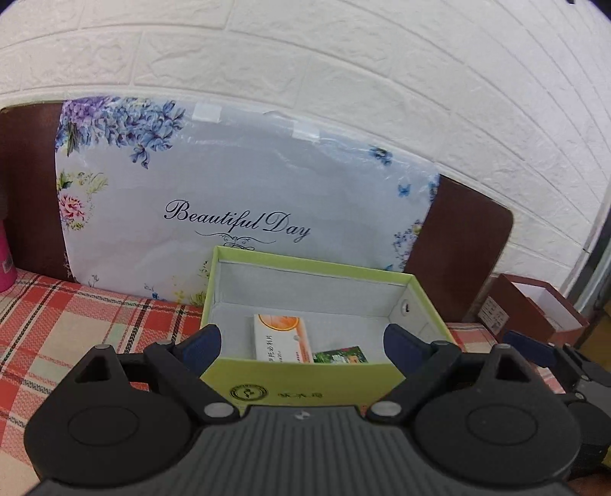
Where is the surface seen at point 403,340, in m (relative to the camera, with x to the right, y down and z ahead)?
(0.045, 0.036, 0.117)

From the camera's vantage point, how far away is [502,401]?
0.049 meters

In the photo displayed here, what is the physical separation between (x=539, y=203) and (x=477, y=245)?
0.681ft

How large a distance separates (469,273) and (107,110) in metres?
0.571

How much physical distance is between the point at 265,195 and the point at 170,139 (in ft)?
0.403

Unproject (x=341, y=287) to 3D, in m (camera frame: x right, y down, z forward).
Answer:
(0.054, 0.039, 0.380)

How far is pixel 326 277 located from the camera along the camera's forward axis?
368 millimetres

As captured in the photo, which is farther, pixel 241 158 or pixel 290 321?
pixel 290 321

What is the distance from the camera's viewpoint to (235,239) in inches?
13.01

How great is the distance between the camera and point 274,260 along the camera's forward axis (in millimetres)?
345

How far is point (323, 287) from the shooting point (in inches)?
14.84

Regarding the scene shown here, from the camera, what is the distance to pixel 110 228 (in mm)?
289

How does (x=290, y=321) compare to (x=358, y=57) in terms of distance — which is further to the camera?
(x=290, y=321)

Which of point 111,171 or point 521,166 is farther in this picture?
point 521,166

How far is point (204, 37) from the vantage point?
0.221 metres

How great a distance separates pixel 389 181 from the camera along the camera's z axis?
1.055 feet

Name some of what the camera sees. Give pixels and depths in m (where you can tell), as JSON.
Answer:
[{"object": "white-and-orange medicine carton", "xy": [281, 338], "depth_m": 0.326}, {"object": "green leaf-printed packet", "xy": [340, 355]}, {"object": "red-brown open box", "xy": [535, 309], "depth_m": 0.373}, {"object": "open lime-green cardboard box", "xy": [306, 385], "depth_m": 0.242}, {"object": "plaid-cloth tabletop", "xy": [76, 328], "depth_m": 0.255}]

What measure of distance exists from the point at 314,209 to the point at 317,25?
0.716ft
